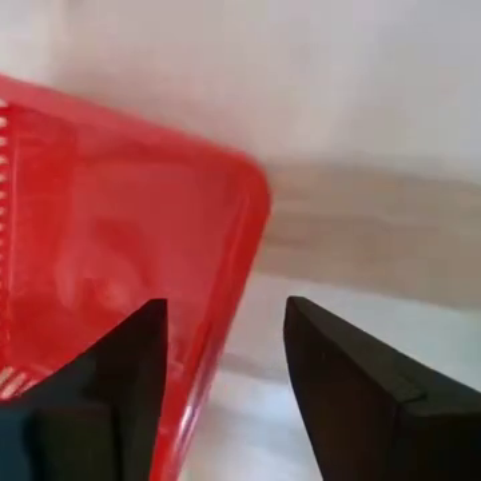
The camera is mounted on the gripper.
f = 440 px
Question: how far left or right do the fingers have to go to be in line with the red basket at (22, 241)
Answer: Left by 71 mm

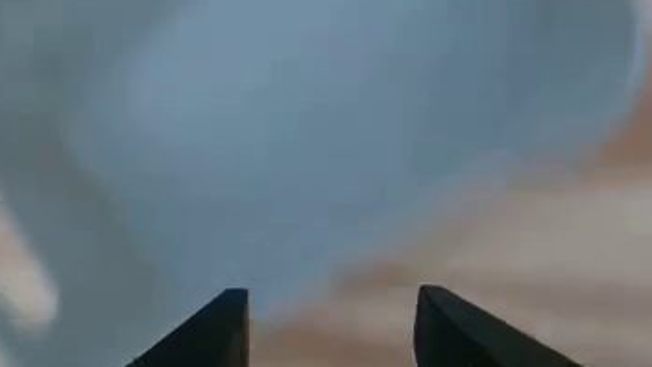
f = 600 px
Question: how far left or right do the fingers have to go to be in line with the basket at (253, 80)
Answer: Left by 18 mm

